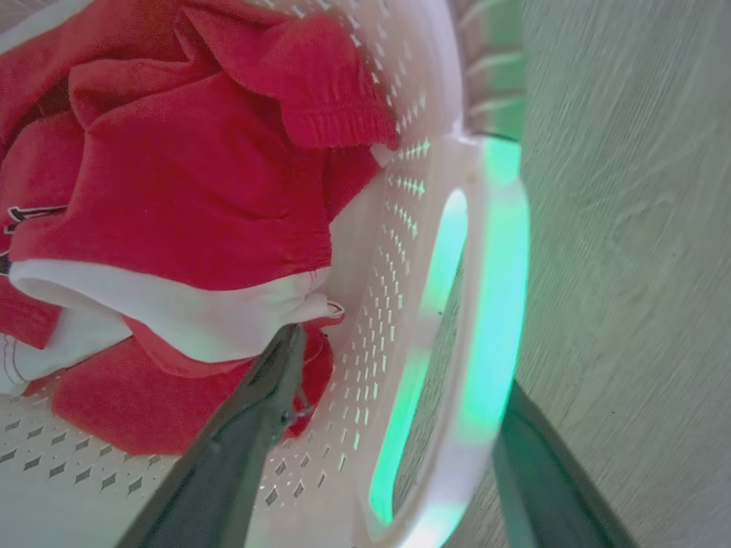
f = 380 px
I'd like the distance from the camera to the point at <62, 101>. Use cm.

17.3 cm.

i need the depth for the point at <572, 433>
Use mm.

250 mm.

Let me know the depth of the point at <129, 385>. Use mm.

195 mm.

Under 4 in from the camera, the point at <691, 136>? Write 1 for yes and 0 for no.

0

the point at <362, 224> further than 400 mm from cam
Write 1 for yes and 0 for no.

0

